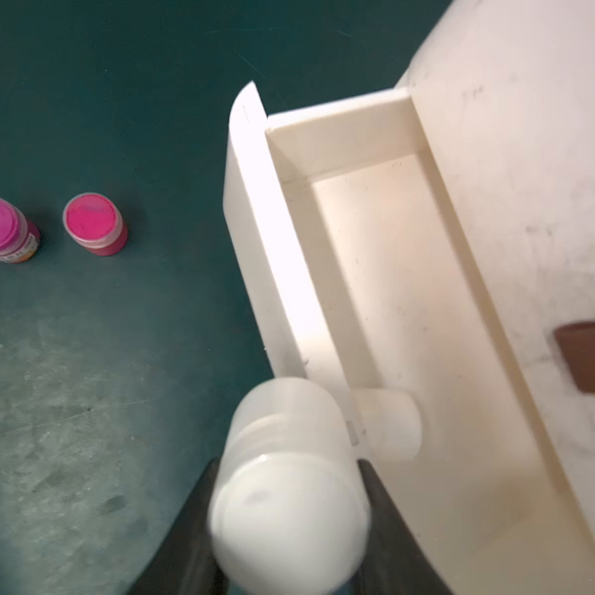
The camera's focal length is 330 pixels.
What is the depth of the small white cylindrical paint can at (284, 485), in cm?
6.6
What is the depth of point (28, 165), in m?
0.26
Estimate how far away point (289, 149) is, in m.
0.16
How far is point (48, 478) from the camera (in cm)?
22.8
